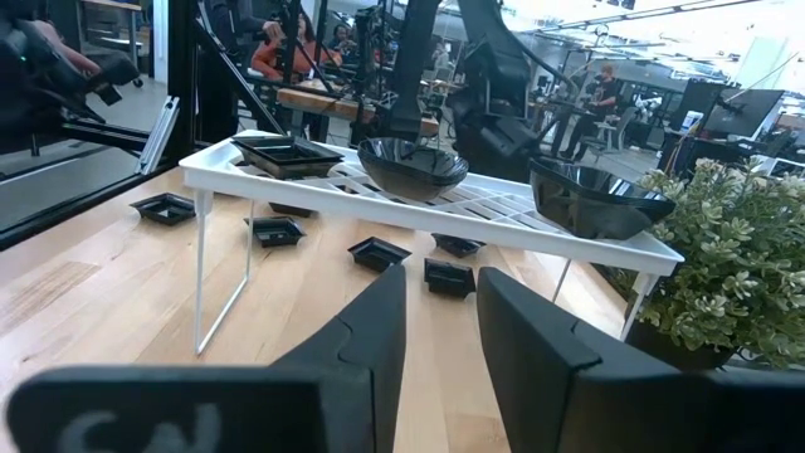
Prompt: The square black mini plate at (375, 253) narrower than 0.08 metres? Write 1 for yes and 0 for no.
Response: 1

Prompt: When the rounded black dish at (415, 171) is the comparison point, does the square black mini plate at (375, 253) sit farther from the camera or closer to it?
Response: Farther

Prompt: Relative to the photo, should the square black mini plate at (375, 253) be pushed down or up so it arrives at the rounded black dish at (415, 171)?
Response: Up

